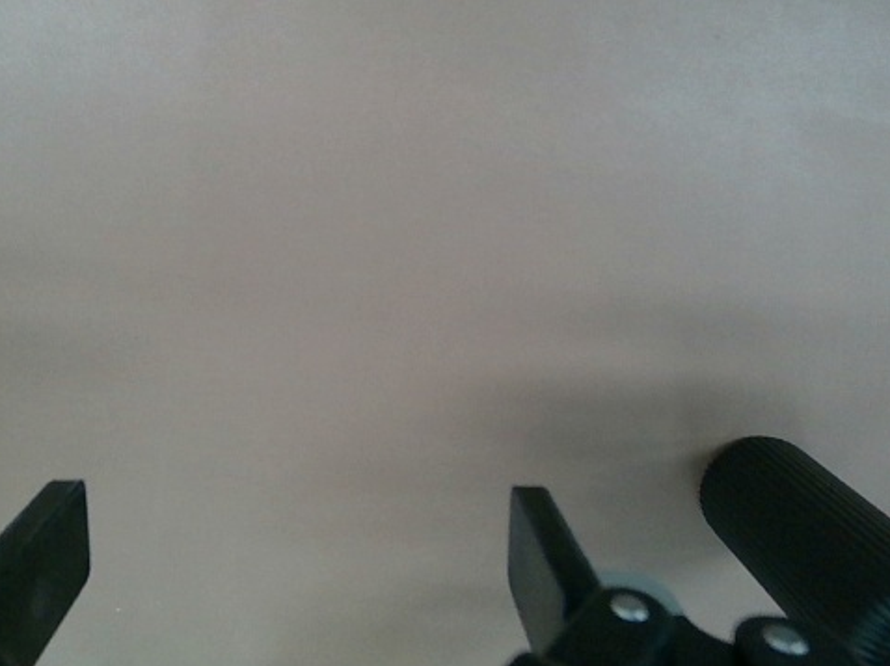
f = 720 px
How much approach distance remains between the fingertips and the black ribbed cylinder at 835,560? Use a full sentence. Projected onto the approach axis, the distance from the fingertips to the black ribbed cylinder at 835,560 comes to 9.8 inches.
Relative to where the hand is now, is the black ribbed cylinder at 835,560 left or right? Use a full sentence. Relative to the end effector, the black ribbed cylinder at 835,560 falls on the right.
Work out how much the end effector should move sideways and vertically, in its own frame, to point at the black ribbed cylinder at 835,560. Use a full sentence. To line the gripper up with the black ribbed cylinder at 835,560 in its own frame, it should move 12.0 inches to the right and 6.5 inches down.
